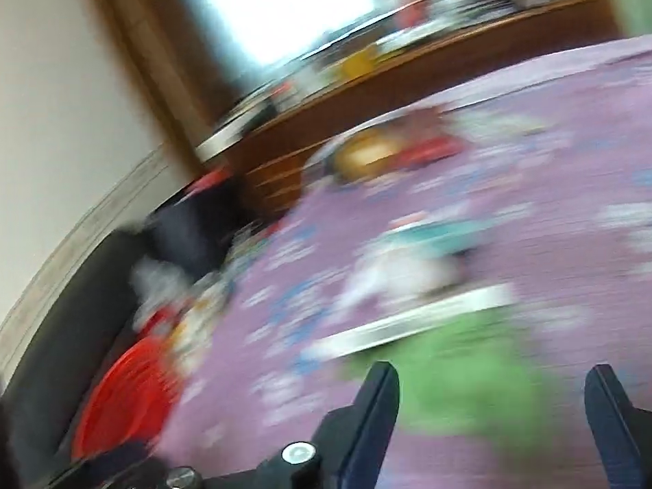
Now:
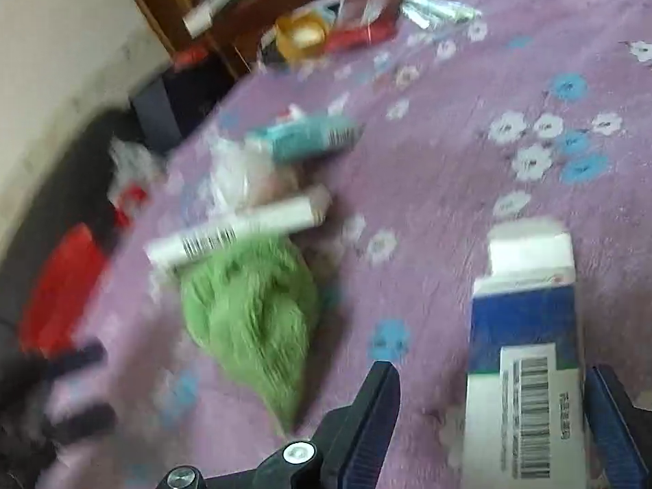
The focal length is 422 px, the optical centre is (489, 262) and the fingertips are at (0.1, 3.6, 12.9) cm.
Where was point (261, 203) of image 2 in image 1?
[438, 291]
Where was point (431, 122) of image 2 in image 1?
[560, 217]
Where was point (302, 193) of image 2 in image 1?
[475, 281]
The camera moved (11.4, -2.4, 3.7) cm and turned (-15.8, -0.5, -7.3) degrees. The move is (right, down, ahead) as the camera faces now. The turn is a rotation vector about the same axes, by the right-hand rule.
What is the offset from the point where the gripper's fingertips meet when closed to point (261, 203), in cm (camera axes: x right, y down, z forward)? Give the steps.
Same point in image 1: (438, 291)
Lens distortion: too large to triangulate
Depth by eye ~ 21.4 cm
Right of the camera ~ -13.1 cm
Down from the camera ~ -3.4 cm
From the fingertips = (right, down, depth) - fingertips = (-13.1, -3.4, 21.4) - (0.1, 3.6, 12.9) = (-13.2, -7.0, 8.5) cm
Between the fingers? no
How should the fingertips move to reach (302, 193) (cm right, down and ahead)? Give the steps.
Same point in image 1: (475, 281)
Lens distortion: too large to triangulate
Depth by eye ~ 22.7 cm
Right of the camera ~ -11.0 cm
Down from the camera ~ -4.0 cm
From the fingertips = (right, down, depth) - fingertips = (-11.0, -4.0, 22.7) - (0.1, 3.6, 12.9) = (-11.1, -7.6, 9.8) cm
Between the fingers? no
